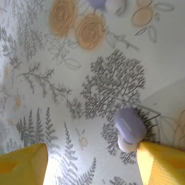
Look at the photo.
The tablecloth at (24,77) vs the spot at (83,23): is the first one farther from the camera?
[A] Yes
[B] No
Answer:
[A]
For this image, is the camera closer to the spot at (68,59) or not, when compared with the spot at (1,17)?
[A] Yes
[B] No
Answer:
[A]
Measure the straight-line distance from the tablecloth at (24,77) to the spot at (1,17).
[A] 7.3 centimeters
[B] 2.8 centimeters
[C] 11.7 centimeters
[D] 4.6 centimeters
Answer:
[C]
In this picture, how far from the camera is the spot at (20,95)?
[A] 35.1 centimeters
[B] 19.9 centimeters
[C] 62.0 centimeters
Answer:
[B]
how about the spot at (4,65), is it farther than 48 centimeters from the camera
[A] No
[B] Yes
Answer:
[A]
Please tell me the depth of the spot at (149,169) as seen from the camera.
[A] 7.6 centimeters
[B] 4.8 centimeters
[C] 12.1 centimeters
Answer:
[A]
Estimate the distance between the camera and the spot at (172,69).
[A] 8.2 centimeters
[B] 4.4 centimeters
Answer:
[A]
